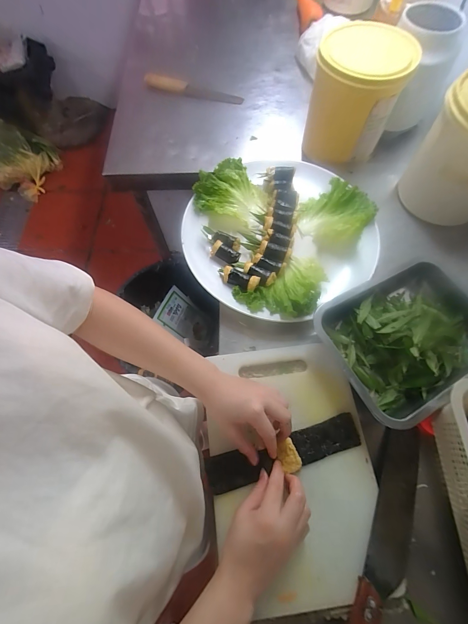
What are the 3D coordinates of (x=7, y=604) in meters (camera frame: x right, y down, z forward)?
(-0.105, 0.135, 0.130)

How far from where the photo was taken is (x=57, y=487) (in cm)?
17.8

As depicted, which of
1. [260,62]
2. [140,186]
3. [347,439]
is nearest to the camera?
[347,439]

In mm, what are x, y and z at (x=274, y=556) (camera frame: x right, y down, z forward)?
(43, 261, 300)

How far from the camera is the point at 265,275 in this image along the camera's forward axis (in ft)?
1.556

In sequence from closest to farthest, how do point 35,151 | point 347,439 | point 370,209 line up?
point 347,439 < point 370,209 < point 35,151

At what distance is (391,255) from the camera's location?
0.513 m

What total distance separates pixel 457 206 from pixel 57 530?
0.652m

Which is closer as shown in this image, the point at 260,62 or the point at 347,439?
the point at 347,439

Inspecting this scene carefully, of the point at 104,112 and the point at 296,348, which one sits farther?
the point at 104,112

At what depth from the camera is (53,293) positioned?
278mm

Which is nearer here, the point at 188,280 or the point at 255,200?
the point at 255,200

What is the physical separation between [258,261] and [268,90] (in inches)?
22.35

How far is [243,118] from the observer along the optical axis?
714 millimetres

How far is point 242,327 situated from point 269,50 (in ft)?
2.820

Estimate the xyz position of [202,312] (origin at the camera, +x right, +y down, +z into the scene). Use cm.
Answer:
(-12.2, 0.1, 108.8)

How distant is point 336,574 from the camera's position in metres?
0.332

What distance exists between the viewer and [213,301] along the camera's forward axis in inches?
42.06

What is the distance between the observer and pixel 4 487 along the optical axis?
15.7 cm

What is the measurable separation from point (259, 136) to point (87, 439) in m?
0.746

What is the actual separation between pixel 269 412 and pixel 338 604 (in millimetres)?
224

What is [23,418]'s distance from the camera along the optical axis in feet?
0.558

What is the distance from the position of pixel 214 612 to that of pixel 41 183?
1.960 meters
